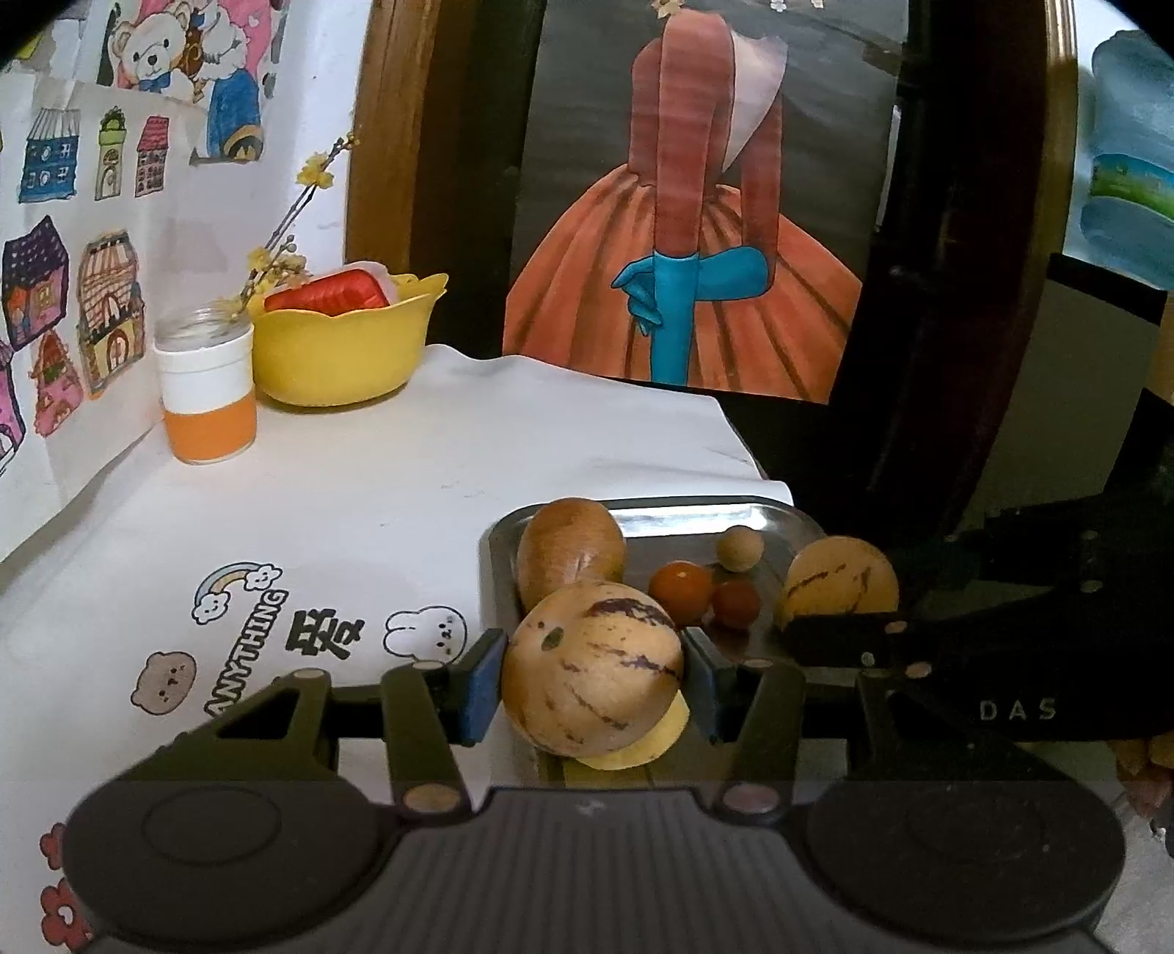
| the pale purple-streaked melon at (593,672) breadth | 4.5 cm |
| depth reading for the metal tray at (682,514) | 33.7 cm |
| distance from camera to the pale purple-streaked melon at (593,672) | 12.7 cm |
